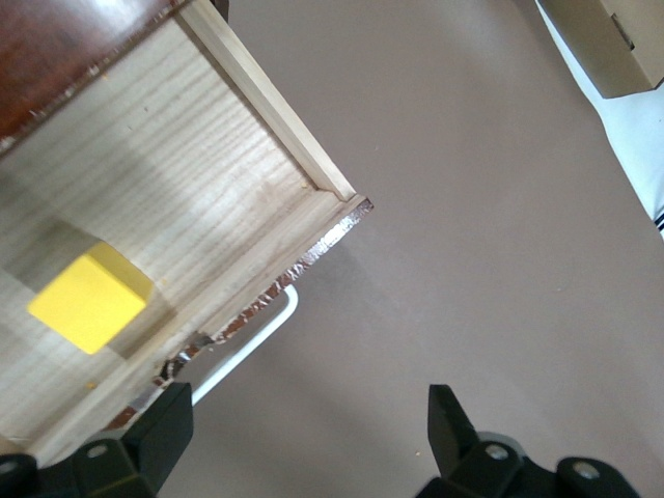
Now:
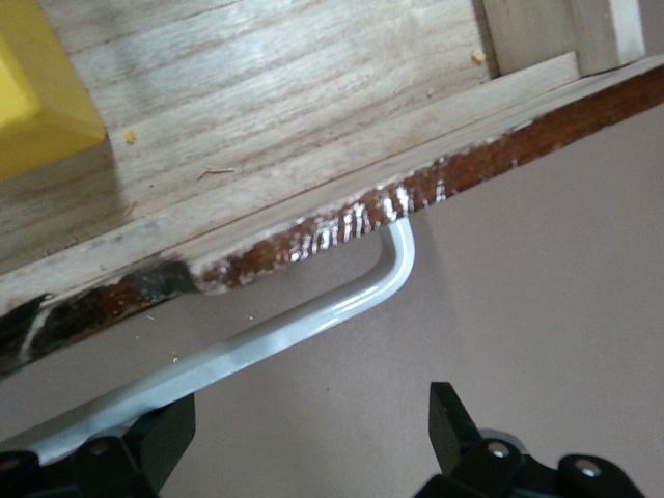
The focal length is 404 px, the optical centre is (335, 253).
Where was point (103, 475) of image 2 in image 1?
on the gripper
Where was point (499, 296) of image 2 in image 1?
[389, 243]
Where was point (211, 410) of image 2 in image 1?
[242, 367]
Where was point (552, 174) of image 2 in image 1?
[396, 157]
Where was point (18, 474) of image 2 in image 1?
on the gripper
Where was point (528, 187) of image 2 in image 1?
[383, 171]
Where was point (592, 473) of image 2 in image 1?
on the gripper
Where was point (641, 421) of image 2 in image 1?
[512, 284]
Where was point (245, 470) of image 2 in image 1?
[274, 392]
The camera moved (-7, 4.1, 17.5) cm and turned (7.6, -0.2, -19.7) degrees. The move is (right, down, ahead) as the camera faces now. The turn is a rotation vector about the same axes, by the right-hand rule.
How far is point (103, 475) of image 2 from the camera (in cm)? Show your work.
Match in image 1: it moves with the camera, so can't triangulate
Depth ~ 9.3 cm
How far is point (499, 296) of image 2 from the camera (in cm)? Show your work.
Match in image 1: (389, 243)
Lens distortion: small
With the camera's turn undone = (389, 243) rotated by (-7.6, 0.2, 19.7) degrees = (382, 315)
Parallax in x = 382 - 499 = -117 px
Pixels from centre = 382 - 335 = 47 px
Depth = (focal length * move right - pixels from centre * move ahead) / parallax = (404 * (-7) - 47 * 17.5) / (-117) = (-2828 - 822.5) / (-117) = -3650.5 / (-117) = 31.2 cm
